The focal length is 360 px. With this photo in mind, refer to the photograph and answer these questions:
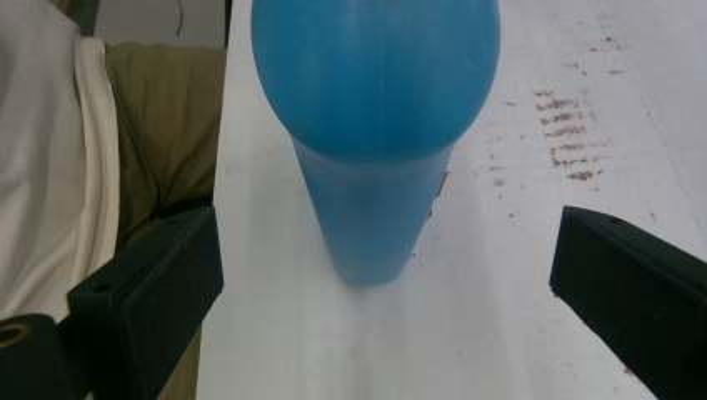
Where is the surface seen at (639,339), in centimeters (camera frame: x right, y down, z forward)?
(5.6, 2.7, 7.0)

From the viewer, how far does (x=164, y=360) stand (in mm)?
68

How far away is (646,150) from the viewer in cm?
24.2

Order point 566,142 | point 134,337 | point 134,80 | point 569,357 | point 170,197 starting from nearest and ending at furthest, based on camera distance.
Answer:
1. point 134,337
2. point 569,357
3. point 566,142
4. point 134,80
5. point 170,197

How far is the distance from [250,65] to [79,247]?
0.192 metres

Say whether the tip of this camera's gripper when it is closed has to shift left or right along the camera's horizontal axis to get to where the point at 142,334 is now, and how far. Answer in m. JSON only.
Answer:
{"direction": "left", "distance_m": 0.045}

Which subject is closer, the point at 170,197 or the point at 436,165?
the point at 436,165

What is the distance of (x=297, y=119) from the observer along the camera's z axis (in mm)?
69

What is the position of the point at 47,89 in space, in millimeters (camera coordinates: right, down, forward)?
(-246, -89, 289)

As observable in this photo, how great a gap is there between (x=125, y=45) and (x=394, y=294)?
37.6cm

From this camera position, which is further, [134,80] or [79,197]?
[134,80]

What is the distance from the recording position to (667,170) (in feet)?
0.775

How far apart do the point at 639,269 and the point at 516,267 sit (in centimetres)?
15.5

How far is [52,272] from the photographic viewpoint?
26.8 centimetres

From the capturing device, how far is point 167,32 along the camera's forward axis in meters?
1.171

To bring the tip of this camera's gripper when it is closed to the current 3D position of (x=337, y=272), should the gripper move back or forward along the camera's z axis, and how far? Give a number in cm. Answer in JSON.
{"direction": "forward", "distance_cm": 10.1}

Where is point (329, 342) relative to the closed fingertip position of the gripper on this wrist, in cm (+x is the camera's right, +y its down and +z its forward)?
(-2.2, 7.3, 8.9)

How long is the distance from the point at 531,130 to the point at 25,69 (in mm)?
384

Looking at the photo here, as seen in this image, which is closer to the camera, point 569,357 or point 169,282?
point 169,282

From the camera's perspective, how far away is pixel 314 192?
0.100 metres

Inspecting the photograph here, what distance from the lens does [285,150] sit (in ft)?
0.815

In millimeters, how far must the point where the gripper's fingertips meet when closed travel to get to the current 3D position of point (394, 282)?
110

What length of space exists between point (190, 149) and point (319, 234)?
0.222m

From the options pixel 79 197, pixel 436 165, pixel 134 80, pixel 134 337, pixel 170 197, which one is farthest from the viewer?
pixel 170 197

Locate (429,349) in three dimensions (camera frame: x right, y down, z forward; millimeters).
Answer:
(42, 83, 199)

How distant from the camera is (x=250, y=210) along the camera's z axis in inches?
9.14

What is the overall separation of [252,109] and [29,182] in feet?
0.549
